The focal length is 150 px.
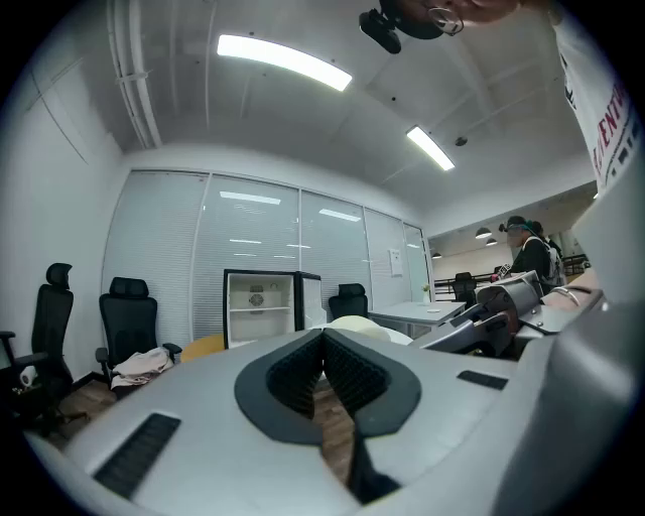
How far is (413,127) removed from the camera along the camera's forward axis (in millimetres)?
1309

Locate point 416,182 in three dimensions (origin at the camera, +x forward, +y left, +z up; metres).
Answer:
(3.123, -2.271, 1.774)

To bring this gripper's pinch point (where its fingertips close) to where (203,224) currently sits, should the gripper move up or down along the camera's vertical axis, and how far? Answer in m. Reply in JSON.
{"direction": "up", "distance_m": 0.358}

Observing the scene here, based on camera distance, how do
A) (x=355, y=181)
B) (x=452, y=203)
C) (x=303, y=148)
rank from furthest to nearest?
(x=452, y=203) → (x=355, y=181) → (x=303, y=148)

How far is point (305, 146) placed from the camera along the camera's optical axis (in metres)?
2.030

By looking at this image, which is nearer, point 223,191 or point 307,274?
point 307,274

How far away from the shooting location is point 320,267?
1722mm

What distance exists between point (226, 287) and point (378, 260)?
2042mm

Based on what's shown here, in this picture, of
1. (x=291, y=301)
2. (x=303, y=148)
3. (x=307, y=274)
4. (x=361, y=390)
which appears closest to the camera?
(x=361, y=390)

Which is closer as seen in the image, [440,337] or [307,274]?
[440,337]

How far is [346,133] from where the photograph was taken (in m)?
2.194

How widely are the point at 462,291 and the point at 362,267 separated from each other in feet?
7.065

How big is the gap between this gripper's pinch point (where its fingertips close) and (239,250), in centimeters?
147.3

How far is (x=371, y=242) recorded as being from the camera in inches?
87.60

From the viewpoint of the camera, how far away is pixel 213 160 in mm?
1343

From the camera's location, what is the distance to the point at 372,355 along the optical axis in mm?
69

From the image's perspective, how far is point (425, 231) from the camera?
3.265m

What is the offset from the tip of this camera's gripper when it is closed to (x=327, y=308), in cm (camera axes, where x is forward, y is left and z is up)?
(153.4, -4.0, -53.8)

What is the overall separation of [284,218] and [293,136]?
1.454m

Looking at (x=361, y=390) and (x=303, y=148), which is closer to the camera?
(x=361, y=390)

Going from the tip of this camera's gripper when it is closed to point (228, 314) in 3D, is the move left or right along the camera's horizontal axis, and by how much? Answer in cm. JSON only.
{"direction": "left", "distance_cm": 47.7}

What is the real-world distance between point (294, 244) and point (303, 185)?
2.681 feet

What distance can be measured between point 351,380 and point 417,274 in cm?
332.2

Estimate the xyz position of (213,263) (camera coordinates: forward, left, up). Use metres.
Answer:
(1.209, 0.997, -0.068)

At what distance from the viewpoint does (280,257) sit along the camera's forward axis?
152.2 centimetres

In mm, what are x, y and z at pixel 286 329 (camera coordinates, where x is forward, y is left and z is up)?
(898, 229, -465)

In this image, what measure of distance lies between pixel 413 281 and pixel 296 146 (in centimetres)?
308.6
